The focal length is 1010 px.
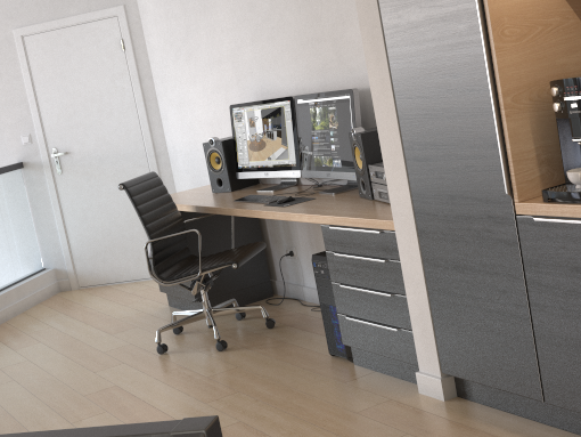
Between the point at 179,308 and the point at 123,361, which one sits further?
the point at 179,308

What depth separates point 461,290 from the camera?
3.89m

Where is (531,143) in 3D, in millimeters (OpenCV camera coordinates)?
(834, -260, 3504)

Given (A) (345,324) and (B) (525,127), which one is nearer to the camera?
(B) (525,127)

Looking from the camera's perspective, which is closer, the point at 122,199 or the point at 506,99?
the point at 506,99

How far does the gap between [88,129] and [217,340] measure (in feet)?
9.83

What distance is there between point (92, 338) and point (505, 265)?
3.51m

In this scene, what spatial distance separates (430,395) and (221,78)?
10.3ft

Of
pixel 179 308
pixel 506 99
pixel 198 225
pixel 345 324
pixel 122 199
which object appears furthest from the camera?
pixel 122 199

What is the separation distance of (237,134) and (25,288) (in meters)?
2.56

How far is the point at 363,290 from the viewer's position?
4.50 metres

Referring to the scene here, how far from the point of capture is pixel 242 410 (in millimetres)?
4509

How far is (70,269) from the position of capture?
8.21 meters

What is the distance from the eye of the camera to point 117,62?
7.76 m

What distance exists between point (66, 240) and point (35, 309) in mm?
703

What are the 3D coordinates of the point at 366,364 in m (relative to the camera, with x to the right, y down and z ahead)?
(0.36, 0.69, 4.76)

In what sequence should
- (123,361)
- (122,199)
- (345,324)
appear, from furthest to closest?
(122,199), (123,361), (345,324)

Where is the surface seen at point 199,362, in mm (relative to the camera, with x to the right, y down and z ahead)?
(-486, 770, 5412)

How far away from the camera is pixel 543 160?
11.6 feet

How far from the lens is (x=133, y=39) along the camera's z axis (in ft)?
25.2

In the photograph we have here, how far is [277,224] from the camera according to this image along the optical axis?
6460 millimetres

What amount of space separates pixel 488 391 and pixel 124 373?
7.36ft

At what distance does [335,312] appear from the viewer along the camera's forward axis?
4.88m
